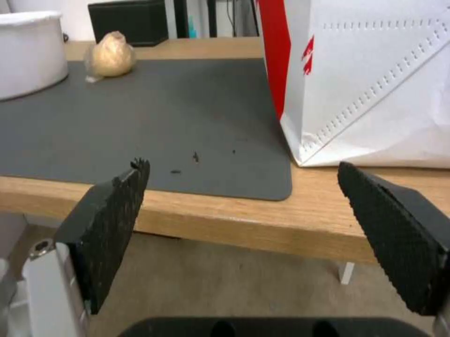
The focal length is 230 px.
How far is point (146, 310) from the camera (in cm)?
103.4
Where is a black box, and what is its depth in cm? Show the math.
Position in the image: (141, 20)
Edge pixels: (92, 25), (166, 22)
Size in pixels = √((166 − 92)² + (25 − 22)²) = 74 px
True size ≈ 23.2 cm
Distance from the camera = focal length × true size / size in pixels = 230 × 23.2 / 74 = 72.1 cm
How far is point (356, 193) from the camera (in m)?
0.111
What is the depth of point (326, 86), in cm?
21.2
